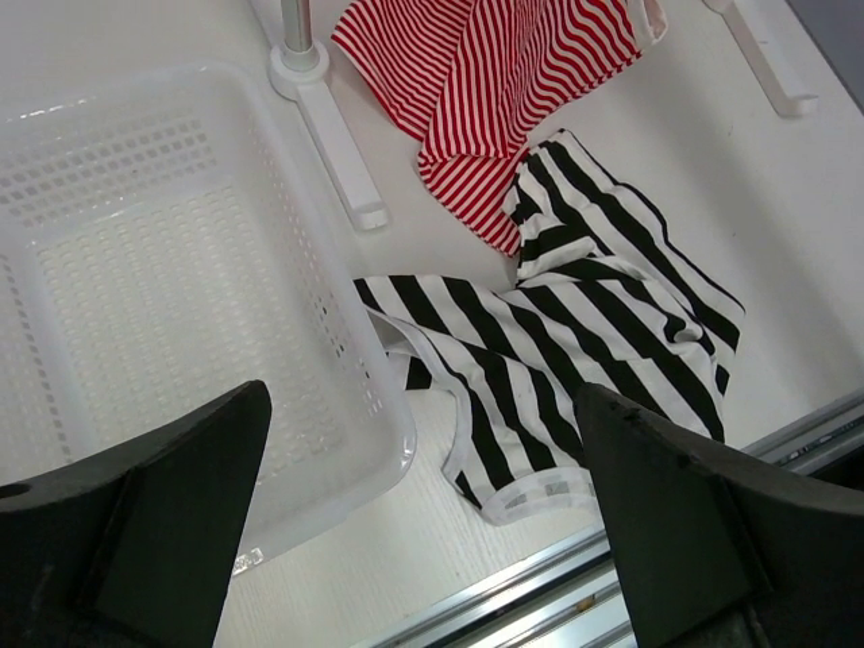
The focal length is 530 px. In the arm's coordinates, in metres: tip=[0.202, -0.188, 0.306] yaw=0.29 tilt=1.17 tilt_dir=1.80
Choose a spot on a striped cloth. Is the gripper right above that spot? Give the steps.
Striped cloth: at (608, 307)
Spot straight below the gripper: (389, 449)
Error right in the picture ≈ 0.179 m
Error up in the picture ≈ 0.121 m
Picture right, in the arm's axes = (cos(yaw), sin(yaw)) = (cos(0.29), sin(0.29)) = (0.958, 0.286)
Picture up, in the arm's axes = (-sin(yaw), cos(yaw)) = (-0.286, 0.958)
Move = error right * picture right + error up * picture up = 0.179 * (0.958, 0.286) + 0.121 * (-0.286, 0.958) = (0.137, 0.167) m
Target = tip + move = (0.202, -0.188) + (0.137, 0.167) = (0.339, -0.021) m
Length of the move = sqrt(0.137^2 + 0.167^2) = 0.216 m
Lined up (within 0.02 m)? 0.216 >= 0.02, so no
